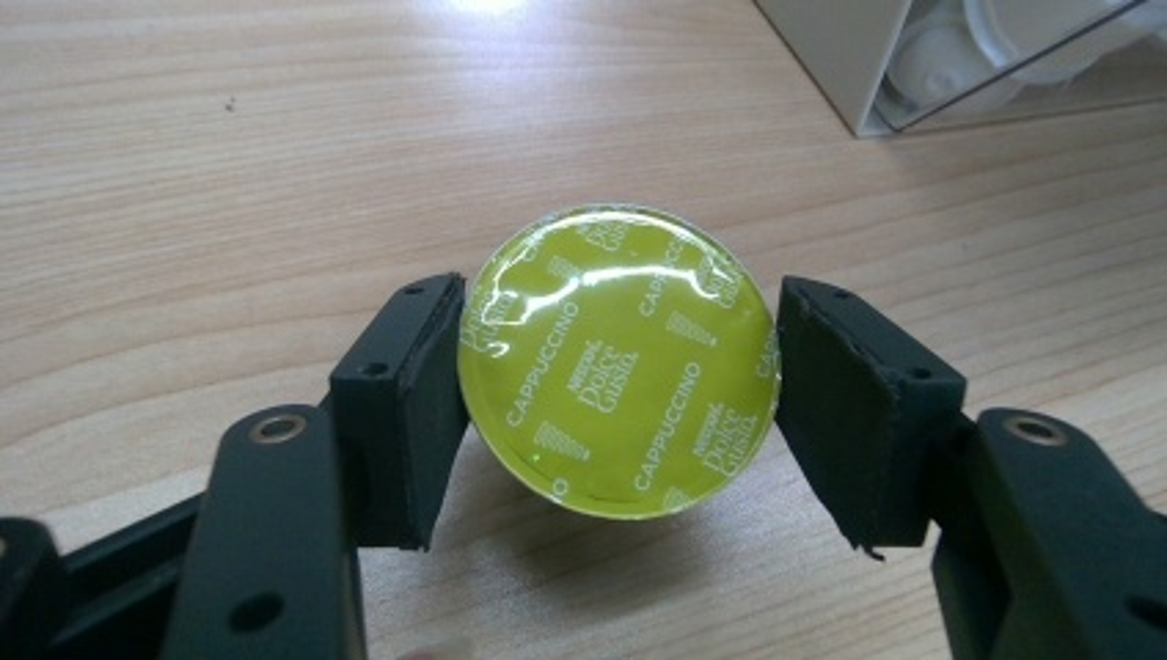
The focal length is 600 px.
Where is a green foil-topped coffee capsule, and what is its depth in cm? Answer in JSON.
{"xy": [617, 350], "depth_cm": 8.6}
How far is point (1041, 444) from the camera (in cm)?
6.5
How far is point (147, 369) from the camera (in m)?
0.13
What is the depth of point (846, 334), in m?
0.08
